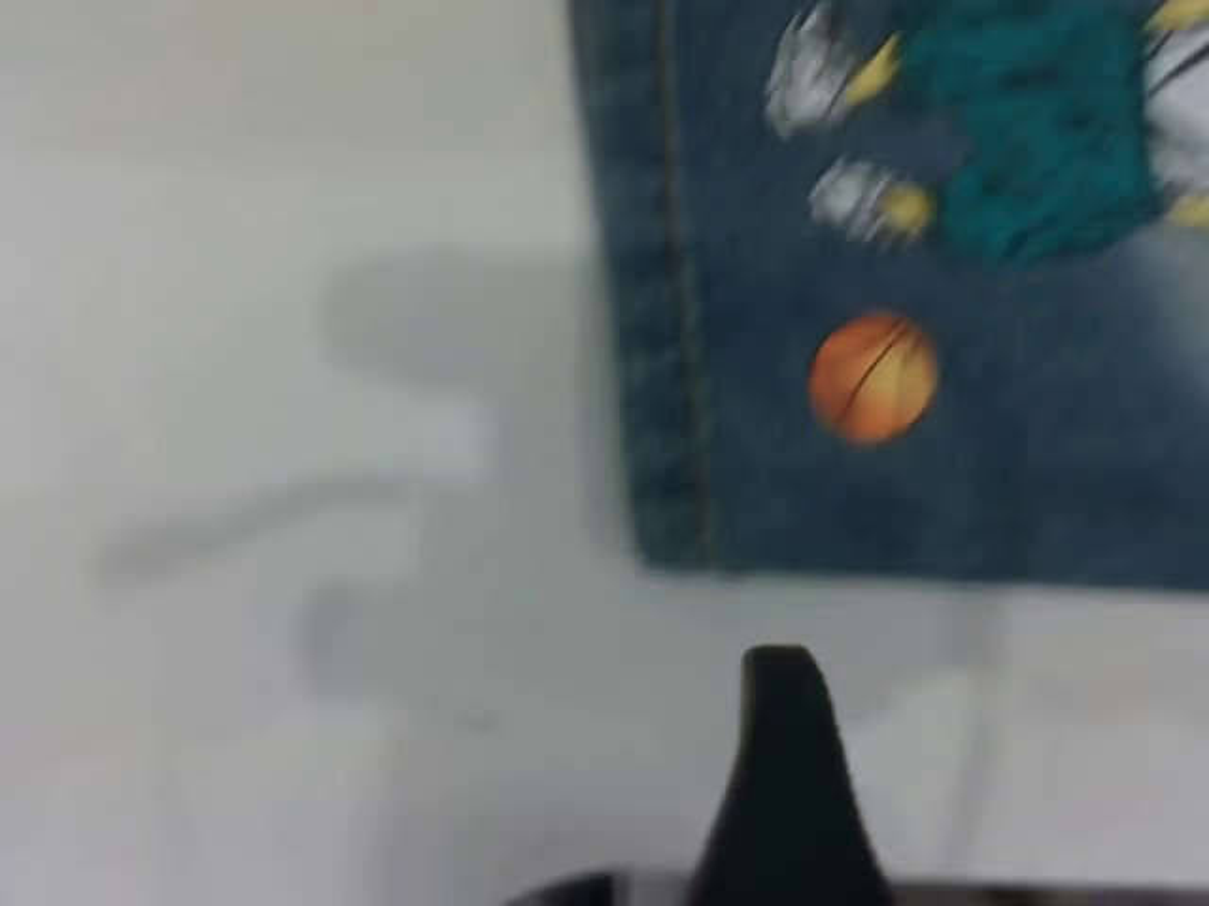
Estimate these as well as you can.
What distance separates the orange ball from the camera?
Answer:
approx. 10.1 inches
2 inches of clearance, enough for the orange ball?
Answer:
yes
How far are the orange ball @ (875, 372) and the denim @ (1051, 463) from each other?
Answer:
approx. 1.8 inches
